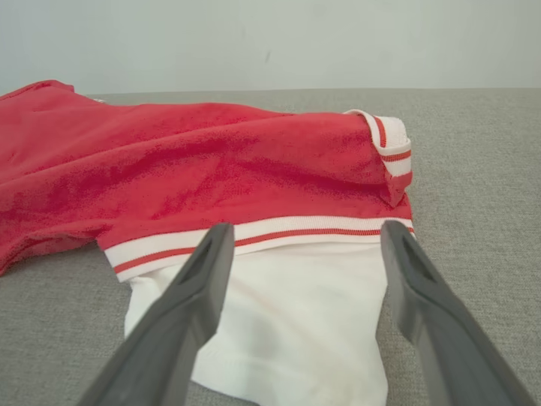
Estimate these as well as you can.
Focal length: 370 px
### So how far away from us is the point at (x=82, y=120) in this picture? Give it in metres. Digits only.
0.294

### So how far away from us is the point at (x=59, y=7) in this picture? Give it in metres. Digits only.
0.618

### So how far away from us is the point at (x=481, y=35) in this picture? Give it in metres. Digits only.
0.506

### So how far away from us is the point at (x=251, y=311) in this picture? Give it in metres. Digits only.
0.171

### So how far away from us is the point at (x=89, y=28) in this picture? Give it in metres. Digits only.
0.626

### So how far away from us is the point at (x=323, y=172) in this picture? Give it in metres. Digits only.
0.206

